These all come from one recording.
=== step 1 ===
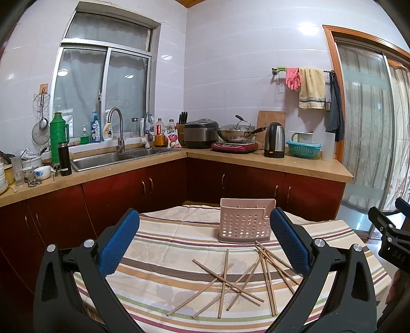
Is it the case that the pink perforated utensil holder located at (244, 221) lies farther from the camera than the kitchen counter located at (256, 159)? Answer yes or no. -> No
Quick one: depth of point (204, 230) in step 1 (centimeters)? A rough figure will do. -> 57
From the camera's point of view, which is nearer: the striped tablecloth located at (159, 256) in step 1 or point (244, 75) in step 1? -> striped tablecloth located at (159, 256) in step 1
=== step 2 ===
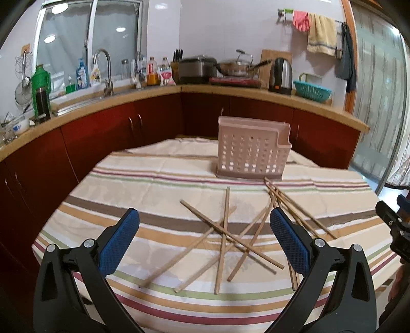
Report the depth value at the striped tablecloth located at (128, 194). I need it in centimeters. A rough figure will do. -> 35
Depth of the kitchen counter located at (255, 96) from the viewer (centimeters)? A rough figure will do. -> 73
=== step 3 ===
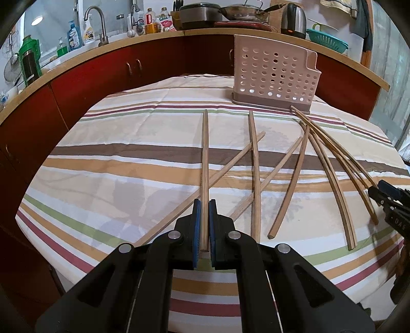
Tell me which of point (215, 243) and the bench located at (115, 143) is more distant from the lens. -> bench located at (115, 143)
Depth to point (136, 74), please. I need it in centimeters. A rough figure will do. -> 64
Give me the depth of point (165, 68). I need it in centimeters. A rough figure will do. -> 77
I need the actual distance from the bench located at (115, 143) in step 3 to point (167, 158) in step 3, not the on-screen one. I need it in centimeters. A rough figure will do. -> 11
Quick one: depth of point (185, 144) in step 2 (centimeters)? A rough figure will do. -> 63
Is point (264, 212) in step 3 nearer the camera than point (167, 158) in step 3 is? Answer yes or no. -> Yes
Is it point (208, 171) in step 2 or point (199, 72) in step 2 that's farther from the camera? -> point (199, 72) in step 2
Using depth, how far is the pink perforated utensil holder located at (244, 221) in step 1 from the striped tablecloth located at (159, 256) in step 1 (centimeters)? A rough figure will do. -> 29
